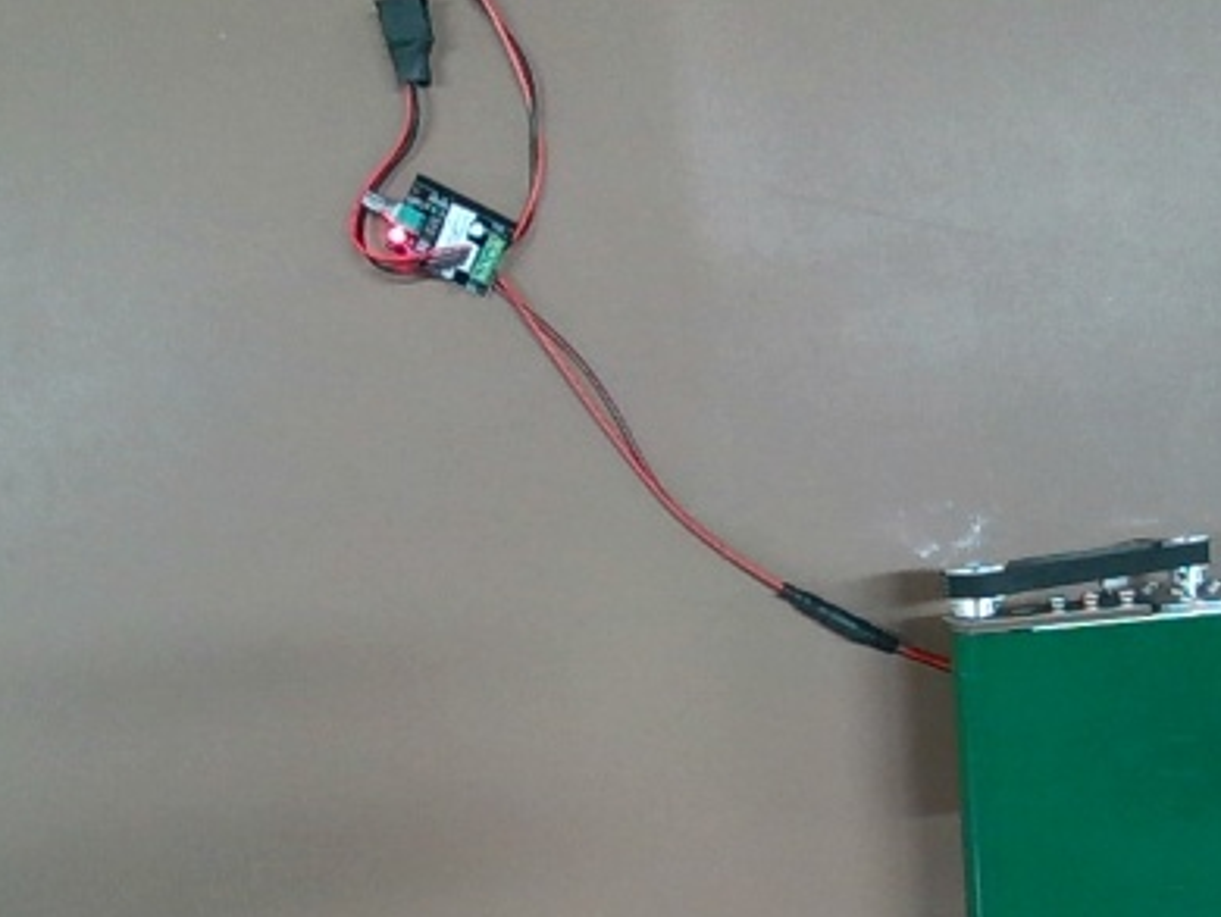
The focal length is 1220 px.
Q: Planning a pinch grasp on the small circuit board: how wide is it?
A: 3.2 cm
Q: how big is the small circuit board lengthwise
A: 5.1 cm
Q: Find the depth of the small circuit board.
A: 52.6 cm
